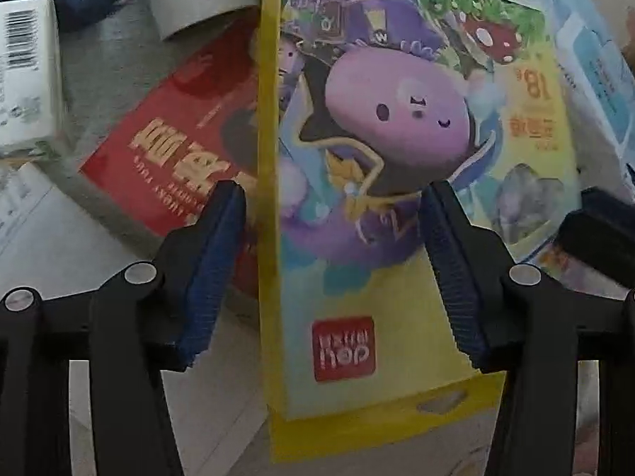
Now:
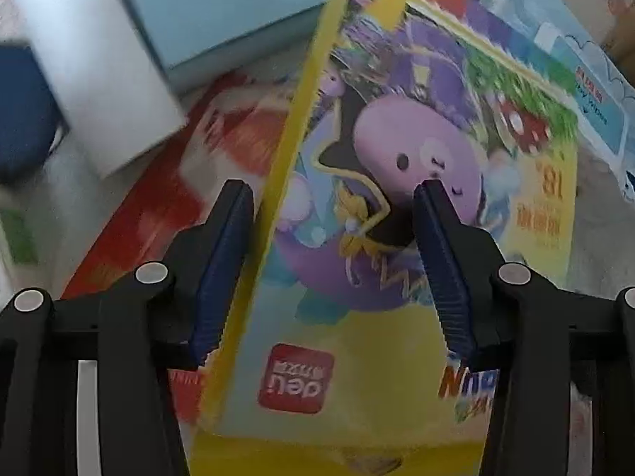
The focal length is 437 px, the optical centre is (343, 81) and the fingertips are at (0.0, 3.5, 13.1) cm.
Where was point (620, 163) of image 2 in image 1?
[622, 153]
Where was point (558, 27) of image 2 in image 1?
[584, 19]
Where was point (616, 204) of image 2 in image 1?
[615, 184]
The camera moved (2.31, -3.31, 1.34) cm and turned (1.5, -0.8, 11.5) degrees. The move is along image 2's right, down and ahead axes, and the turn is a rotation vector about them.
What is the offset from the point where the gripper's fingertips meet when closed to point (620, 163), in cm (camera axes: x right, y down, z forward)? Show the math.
In image 1: (622, 153)
Lens distortion: too large to triangulate
Estimated depth ≈ 21.0 cm
Right of the camera ≈ 15.8 cm
Down from the camera ≈ 4.7 cm
Offset = (right, down, depth) − fingertips = (15.8, 4.7, 21.0) − (0.0, 3.5, 13.1) = (15.8, 1.2, 7.9) cm
Would the fingertips close on that exact spot? no
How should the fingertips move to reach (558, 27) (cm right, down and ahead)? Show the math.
In image 1: (584, 19)
Lens distortion: too large to triangulate
Estimated depth ≈ 24.2 cm
Right of the camera ≈ 13.1 cm
Down from the camera ≈ -3.3 cm
Offset = (right, down, depth) − fingertips = (13.1, -3.3, 24.2) − (0.0, 3.5, 13.1) = (13.1, -6.8, 11.1) cm
Would the fingertips close on that exact spot? no
